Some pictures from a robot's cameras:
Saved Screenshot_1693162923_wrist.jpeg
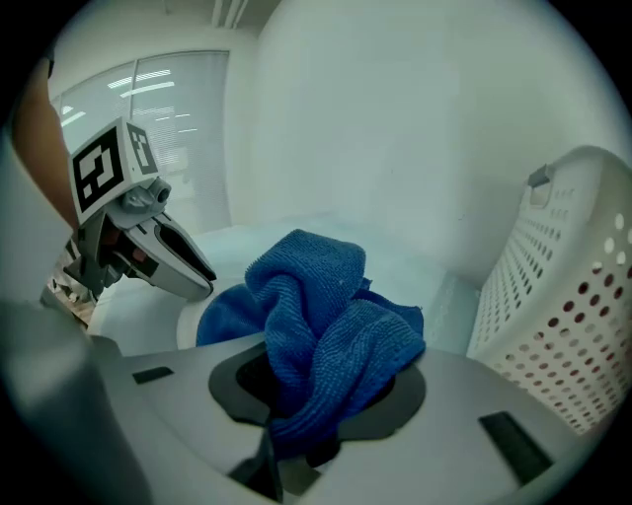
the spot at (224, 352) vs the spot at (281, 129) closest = The spot at (224, 352).
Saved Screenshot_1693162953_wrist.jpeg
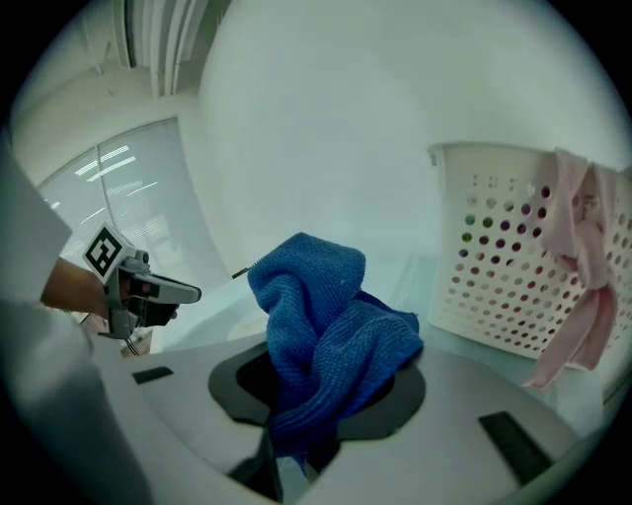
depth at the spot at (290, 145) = 19.3 inches.
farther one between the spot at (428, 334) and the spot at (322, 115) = The spot at (322, 115).
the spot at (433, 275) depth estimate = 10.7 inches.
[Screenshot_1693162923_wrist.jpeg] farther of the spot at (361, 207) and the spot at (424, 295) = The spot at (361, 207).
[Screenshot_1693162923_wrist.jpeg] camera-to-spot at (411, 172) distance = 11.4 inches.
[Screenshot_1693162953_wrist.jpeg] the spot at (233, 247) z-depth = 71.9 inches.
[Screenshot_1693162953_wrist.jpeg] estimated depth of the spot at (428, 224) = 12.1 inches.
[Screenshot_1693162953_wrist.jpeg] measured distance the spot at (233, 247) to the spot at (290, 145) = 67.4 inches.
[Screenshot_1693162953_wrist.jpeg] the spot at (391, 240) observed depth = 15.7 inches.
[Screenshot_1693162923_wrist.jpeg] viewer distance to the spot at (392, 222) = 14.5 inches.
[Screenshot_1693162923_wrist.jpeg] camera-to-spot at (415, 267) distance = 11.1 inches.
